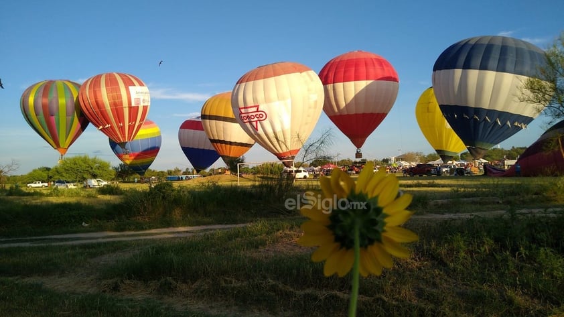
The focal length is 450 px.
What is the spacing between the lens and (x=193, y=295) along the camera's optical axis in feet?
18.6

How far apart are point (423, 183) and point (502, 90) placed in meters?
11.9

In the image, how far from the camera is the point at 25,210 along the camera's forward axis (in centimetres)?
1538

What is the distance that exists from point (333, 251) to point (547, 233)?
5.97 metres

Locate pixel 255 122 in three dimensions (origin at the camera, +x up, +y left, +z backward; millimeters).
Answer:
(2435, 1781, -30172)

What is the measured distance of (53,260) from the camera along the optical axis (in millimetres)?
8523

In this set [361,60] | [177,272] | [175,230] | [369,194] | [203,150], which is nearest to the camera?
[369,194]

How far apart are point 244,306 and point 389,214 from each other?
14.7 feet

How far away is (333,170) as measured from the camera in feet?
4.07

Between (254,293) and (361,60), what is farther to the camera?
(361,60)

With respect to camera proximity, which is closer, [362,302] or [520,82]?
[362,302]

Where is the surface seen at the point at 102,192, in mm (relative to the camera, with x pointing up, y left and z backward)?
(-1998, 10687, -26734)

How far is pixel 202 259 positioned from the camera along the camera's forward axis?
6.68 metres

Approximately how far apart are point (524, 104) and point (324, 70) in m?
15.5

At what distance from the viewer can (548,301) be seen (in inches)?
187

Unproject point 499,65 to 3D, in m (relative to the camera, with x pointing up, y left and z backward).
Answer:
(6.65, -15.53, -32.03)

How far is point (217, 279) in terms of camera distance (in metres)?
5.83

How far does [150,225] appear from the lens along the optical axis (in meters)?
13.5

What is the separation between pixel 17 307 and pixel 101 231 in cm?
823

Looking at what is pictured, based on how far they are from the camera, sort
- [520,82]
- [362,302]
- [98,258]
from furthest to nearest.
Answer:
[520,82], [98,258], [362,302]

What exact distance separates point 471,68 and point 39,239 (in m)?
30.2

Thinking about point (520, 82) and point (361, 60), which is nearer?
point (520, 82)

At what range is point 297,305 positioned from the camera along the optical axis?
16.8ft
